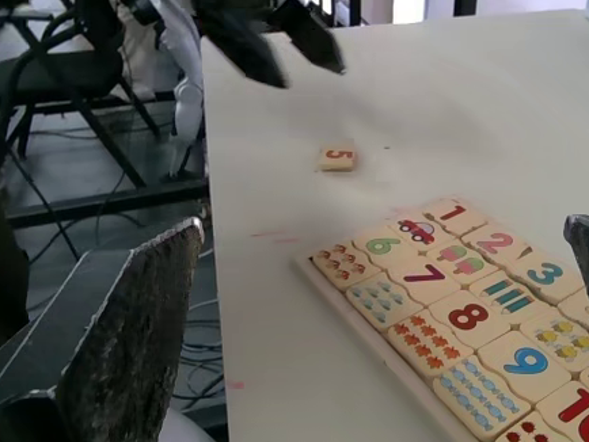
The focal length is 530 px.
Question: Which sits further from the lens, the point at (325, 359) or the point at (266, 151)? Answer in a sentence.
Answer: The farther one is the point at (266, 151).

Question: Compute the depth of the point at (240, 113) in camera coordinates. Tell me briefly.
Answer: About 20.8 inches from the camera.

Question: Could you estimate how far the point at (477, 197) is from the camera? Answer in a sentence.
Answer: The depth is 14.3 inches.

